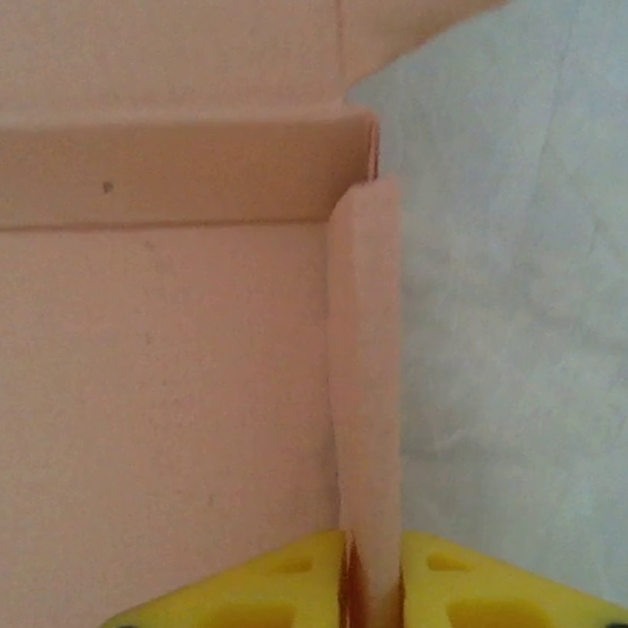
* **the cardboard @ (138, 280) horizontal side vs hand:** left
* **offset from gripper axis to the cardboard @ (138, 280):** 1.7 in left; 1.3 in up
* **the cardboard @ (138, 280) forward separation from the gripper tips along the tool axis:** 1.5 in
